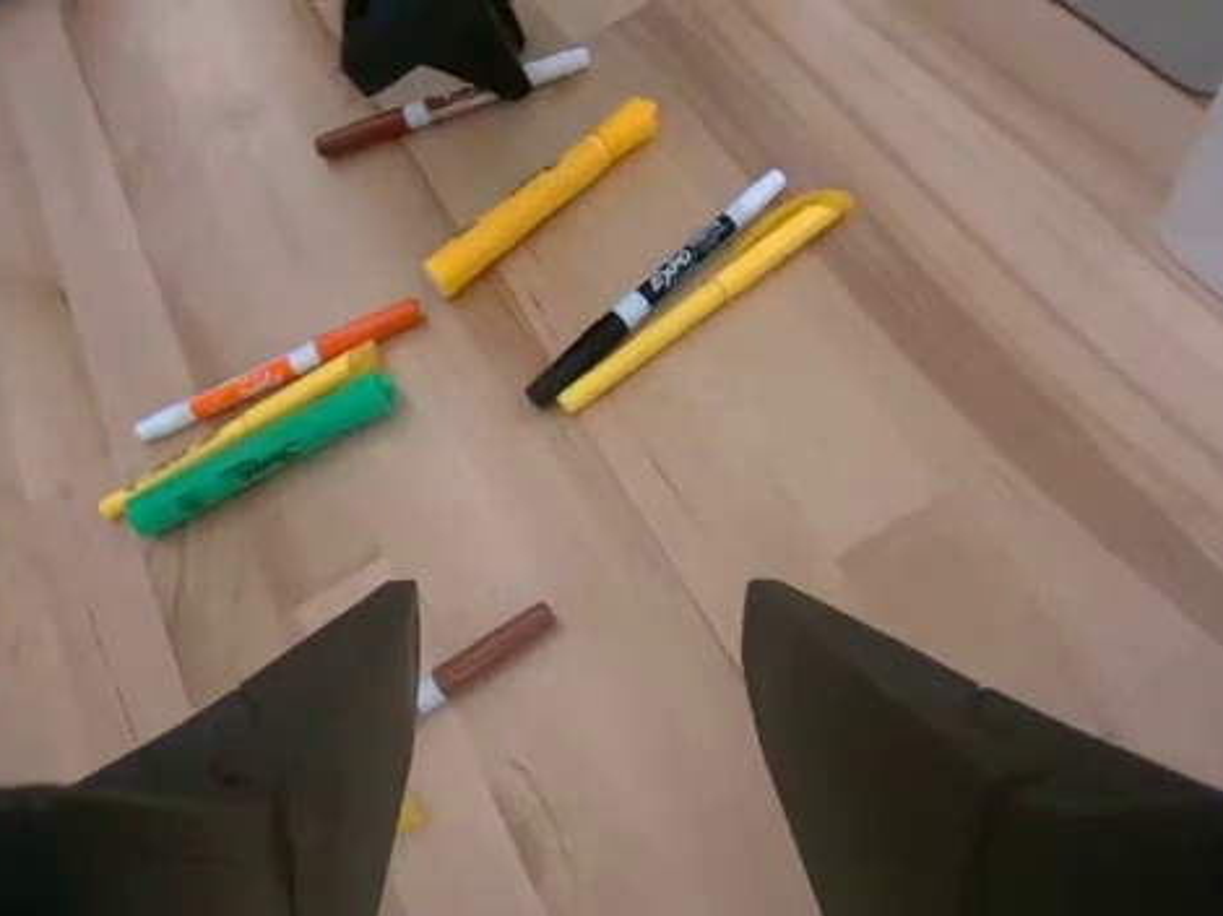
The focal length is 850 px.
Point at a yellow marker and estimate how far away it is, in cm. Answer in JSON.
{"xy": [459, 261], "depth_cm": 35.1}
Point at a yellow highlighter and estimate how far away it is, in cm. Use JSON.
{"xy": [362, 360], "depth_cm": 35.2}
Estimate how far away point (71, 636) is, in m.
0.345
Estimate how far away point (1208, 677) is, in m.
0.243
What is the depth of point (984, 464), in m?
0.281
